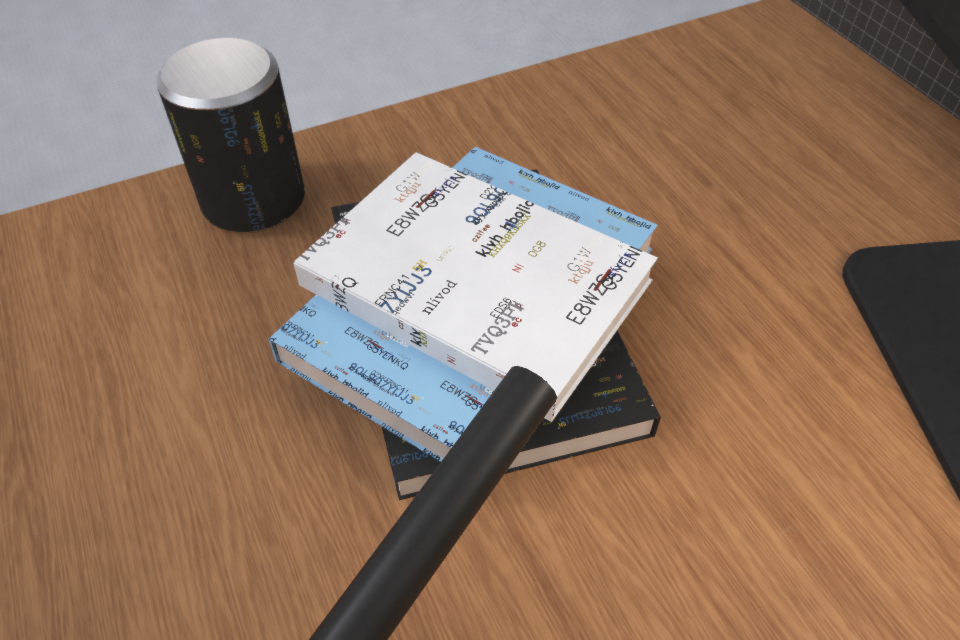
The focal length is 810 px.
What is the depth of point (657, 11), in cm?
211.0
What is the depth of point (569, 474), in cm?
44.6
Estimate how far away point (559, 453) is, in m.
0.45
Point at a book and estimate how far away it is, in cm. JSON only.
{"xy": [478, 276], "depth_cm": 45.5}
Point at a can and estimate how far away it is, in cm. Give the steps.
Position in the image: (233, 133)
Opposite edges: (205, 41), (271, 227)
Span in the image = √((271 − 205)² + (227 − 41)²) = 197 px
Actual span ≈ 12.5 cm
Depth = focal length × actual span ÷ span in the image = 810 × 12.5 ÷ 197 = 51.4 cm
